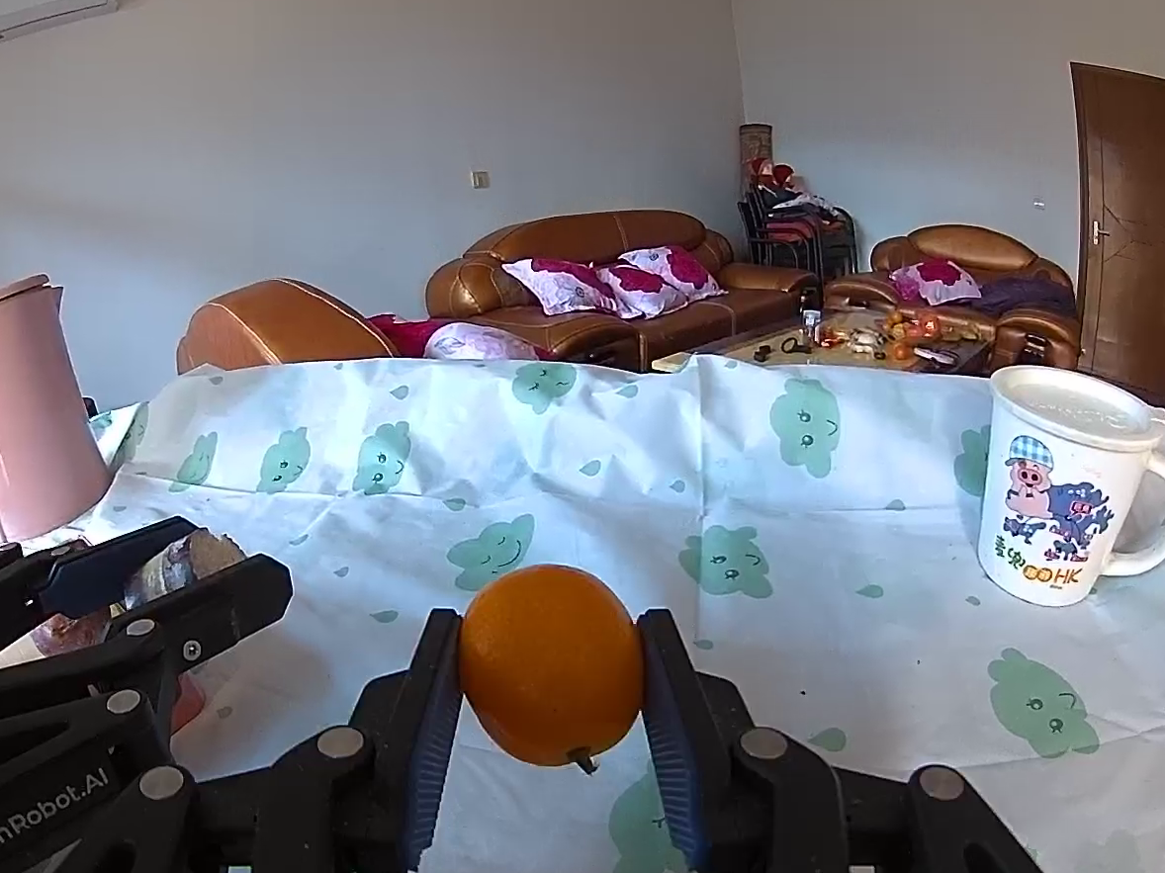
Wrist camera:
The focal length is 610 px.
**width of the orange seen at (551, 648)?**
About 3.3 centimetres.

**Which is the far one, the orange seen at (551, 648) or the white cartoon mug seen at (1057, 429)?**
The white cartoon mug.

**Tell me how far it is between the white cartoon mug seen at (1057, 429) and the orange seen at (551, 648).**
About 23.4 centimetres.

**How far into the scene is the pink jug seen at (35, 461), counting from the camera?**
About 38.2 centimetres.

